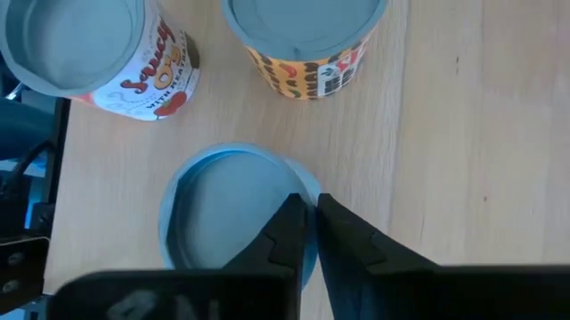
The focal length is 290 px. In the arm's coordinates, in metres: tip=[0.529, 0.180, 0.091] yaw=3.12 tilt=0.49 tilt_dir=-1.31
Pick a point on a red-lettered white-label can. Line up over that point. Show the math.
Red-lettered white-label can: at (98, 54)
Going straight down, the gripper lands at: (320, 198)
Error right in the image ≈ -0.088 m
Error up in the image ≈ 0.063 m
Image right, in the arm's axes = (cos(yaw), sin(yaw)) = (cos(3.12), sin(3.12)) = (-1.000, 0.022)
Image up, in the arm's axes = (-sin(yaw), cos(yaw)) = (-0.022, -1.000)
Move = error right · image right + error up · image up = -0.088 · (-1.000, 0.022) + 0.063 · (-0.022, -1.000) = (0.087, -0.065) m
New position = tip + move = (0.529, 0.180) + (0.087, -0.065) = (0.616, 0.115) m
Distance to move = √(0.087² + (-0.065)²) = 0.109 m
Lined up already (within 0.02 m)? 0.109 ≥ 0.02, so no
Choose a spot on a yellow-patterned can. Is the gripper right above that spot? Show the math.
Yellow-patterned can: at (306, 40)
Going straight down, the gripper lands at: (320, 198)
Error right in the image ≈ -0.001 m
Error up in the image ≈ 0.063 m
Image right, in the arm's axes = (cos(yaw), sin(yaw)) = (cos(3.12), sin(3.12)) = (-1.000, 0.022)
Image up, in the arm's axes = (-sin(yaw), cos(yaw)) = (-0.022, -1.000)
Move = error right · image right + error up · image up = -0.001 · (-1.000, 0.022) + 0.063 · (-0.022, -1.000) = (0.000, -0.063) m
New position = tip + move = (0.529, 0.180) + (0.000, -0.063) = (0.529, 0.117) m
Distance to move = √(0.000² + (-0.063)²) = 0.063 m
Lined up (within 0.02 m)? 0.063 ≥ 0.02, so no
